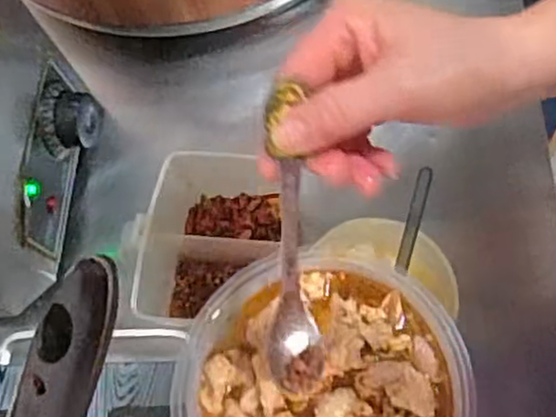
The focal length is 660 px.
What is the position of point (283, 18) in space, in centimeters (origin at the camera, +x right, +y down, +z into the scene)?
(0.6, -17.6, 61.6)

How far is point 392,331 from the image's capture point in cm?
34.4

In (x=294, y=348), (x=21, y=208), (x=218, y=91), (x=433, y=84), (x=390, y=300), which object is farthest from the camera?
(x=218, y=91)

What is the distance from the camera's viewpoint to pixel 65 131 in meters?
0.53

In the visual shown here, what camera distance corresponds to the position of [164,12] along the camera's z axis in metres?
0.53

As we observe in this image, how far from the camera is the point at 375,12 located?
0.904 ft

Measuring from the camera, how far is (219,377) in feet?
1.14

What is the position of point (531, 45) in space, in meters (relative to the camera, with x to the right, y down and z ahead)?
(0.112, -0.072, 0.277)

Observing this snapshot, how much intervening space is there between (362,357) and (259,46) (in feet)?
1.20

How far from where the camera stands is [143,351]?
0.45 m

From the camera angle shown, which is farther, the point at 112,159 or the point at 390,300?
the point at 112,159

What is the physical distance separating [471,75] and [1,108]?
0.47 meters

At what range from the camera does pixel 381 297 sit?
355 mm

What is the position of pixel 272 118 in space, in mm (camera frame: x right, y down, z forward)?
(-2, -38, 284)

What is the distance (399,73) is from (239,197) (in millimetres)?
280

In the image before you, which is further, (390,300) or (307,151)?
(390,300)

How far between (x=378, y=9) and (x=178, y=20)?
294 mm

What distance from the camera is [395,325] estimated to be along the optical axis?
1.135ft

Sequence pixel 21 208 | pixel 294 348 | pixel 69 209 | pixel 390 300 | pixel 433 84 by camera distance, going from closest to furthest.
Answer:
pixel 433 84
pixel 294 348
pixel 390 300
pixel 21 208
pixel 69 209

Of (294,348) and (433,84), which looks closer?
(433,84)

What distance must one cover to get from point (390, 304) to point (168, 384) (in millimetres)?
168

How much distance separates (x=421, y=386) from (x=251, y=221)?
0.22m

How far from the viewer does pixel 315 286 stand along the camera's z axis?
35.8 cm
